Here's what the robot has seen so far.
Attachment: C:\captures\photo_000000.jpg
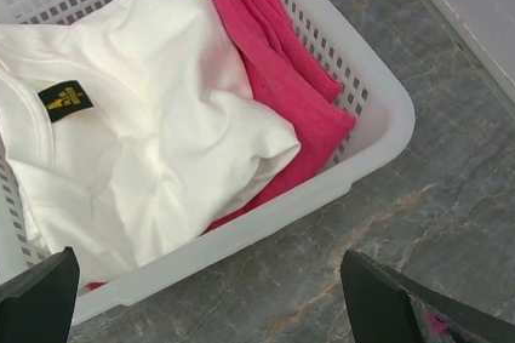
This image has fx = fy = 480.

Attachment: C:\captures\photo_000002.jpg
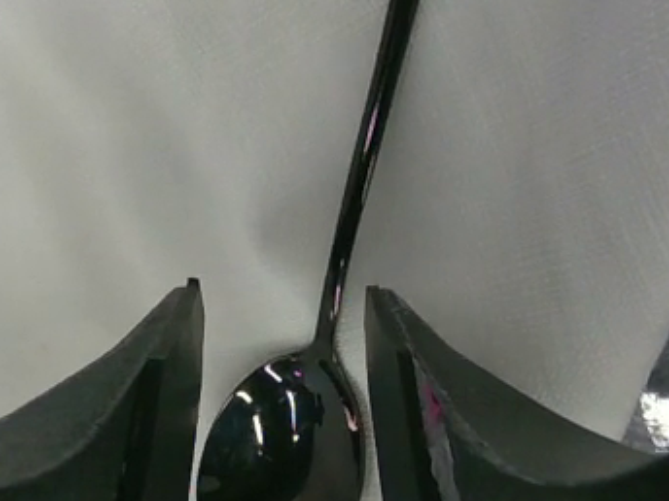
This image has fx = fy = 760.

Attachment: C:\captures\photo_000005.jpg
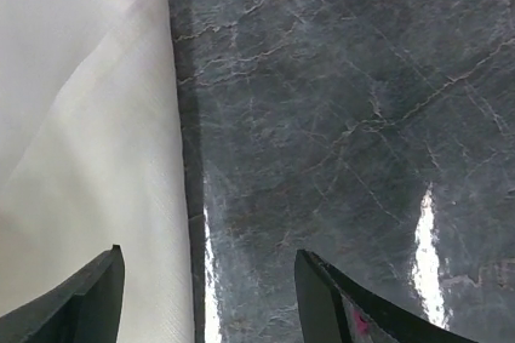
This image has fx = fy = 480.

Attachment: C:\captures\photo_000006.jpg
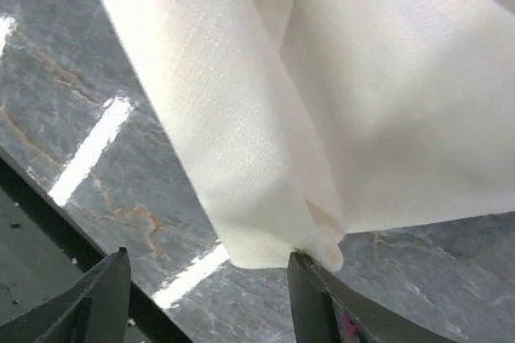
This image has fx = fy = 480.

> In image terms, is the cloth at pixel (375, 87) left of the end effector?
Nope
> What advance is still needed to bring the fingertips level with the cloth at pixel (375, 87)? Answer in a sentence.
It's 2.6 cm.
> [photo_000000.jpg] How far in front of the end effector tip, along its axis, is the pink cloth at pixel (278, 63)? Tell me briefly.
19.9 cm or so.
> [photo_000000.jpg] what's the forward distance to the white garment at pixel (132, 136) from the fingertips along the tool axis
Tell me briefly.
19.4 cm or so.
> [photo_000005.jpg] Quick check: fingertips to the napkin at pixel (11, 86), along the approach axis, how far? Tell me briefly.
About 10.5 cm, forward only.
